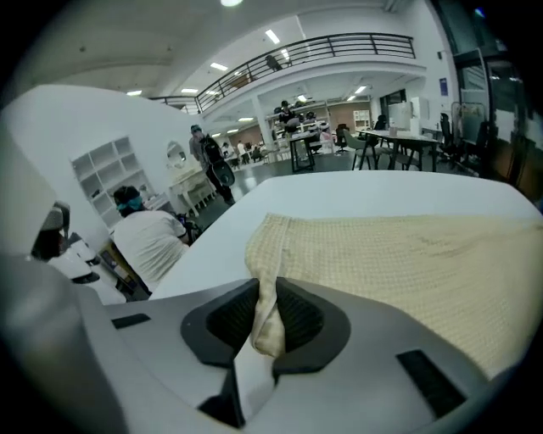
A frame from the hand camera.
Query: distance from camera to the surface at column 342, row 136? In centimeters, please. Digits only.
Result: 385.2
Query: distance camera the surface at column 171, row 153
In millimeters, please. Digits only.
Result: 2146
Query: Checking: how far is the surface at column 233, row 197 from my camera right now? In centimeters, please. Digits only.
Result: 273.1
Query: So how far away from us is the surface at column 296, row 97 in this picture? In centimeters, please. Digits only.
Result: 402.4
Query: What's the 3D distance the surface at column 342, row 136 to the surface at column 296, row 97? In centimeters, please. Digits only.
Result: 246.6
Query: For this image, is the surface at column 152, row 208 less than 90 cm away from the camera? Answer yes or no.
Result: no
